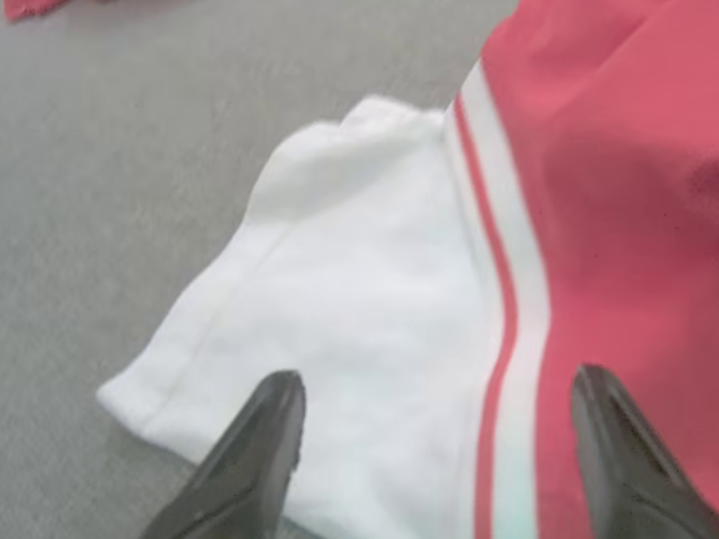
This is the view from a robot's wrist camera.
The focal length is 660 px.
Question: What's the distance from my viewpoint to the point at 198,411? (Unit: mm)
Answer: Approx. 182 millimeters.

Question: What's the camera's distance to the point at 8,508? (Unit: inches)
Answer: Approx. 7.6 inches.

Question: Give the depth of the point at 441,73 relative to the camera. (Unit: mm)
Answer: Approx. 240 millimeters.

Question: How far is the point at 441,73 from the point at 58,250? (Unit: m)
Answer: Approx. 0.149 meters.

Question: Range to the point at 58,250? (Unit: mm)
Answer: Approx. 247 millimeters.

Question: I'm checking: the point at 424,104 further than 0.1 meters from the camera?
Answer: Yes.

